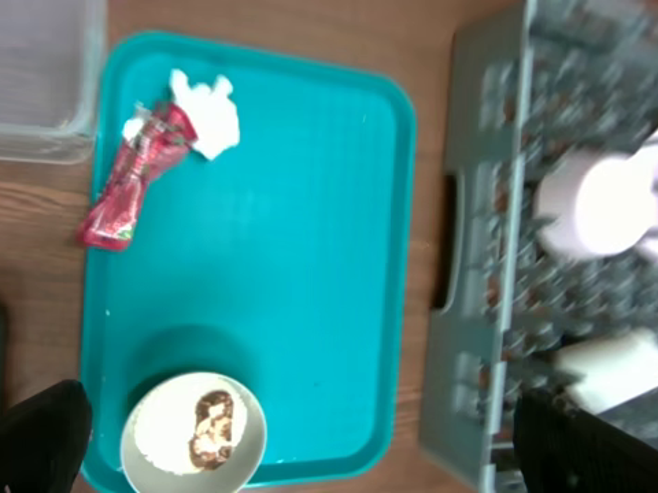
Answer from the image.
### What distance separates the spot at (506, 381) from the spot at (366, 382)? (Unit: cm) Roughly is fine. Use a full sentence.
A straight line from the spot at (506, 381) to the spot at (366, 382) would be 17 cm long.

### What's the camera depth reading for the spot at (613, 126)? (Unit: cm) Roughly is fine. Use a full sentence.
Seen from the camera, the spot at (613, 126) lies at a depth of 55 cm.

### How far is the spot at (61, 356) from where the picture was taken? (Unit: cm) Roughly is fine. Use a full sentence.
Along the camera's viewing axis, the spot at (61, 356) is 37 cm out.

### Which object has the greater depth, the spot at (506, 381) or the spot at (298, 354)? Use a full sentence.
For the spot at (506, 381) versus the spot at (298, 354), the deeper object is the spot at (506, 381).

### Check whether the distance from the camera to the spot at (366, 382) exceeds 38 cm. Reply YES or NO.
YES

### How far away from the viewer does the spot at (638, 126) sit? (Unit: cm) Roughly is fine. Use a full sentence.
The spot at (638, 126) lies at roughly 55 cm from the camera.

